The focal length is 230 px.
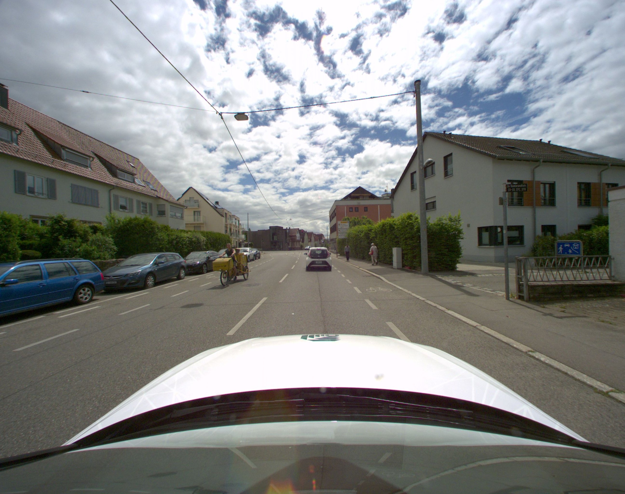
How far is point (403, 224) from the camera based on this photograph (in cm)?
1301

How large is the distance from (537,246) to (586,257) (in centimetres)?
1113

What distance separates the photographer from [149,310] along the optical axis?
6.00 meters

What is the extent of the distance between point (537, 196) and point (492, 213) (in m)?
3.62

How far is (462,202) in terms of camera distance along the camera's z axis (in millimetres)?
16837

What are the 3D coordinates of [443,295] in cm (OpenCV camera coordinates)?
(367, 143, 676)

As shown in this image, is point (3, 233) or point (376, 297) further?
point (3, 233)

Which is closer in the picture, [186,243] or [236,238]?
[186,243]

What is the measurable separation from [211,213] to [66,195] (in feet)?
84.5

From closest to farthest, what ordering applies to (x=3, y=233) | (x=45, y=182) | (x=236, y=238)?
(x=3, y=233)
(x=45, y=182)
(x=236, y=238)

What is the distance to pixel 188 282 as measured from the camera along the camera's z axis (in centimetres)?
1156

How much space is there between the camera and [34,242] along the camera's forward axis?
39.6ft

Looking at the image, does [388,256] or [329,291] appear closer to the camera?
[329,291]

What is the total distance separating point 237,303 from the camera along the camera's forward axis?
654 cm

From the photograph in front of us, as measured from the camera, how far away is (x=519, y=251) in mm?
14928

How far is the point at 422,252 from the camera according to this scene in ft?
36.6

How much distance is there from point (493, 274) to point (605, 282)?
4580mm

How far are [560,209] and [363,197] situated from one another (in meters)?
36.3

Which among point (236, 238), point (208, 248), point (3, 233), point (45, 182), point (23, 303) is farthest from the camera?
point (236, 238)

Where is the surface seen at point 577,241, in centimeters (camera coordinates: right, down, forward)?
(1210, -18, 1087)

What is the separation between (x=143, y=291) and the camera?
9327 mm

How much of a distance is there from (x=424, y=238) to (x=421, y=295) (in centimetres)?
496

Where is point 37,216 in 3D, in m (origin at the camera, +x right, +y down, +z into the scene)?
(-19.72, -2.03, 16.53)
